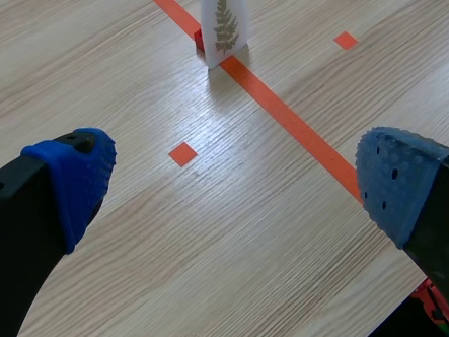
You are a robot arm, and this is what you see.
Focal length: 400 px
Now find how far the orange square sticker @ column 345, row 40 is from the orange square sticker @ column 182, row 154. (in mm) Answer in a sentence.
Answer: They're about 218 millimeters apart.
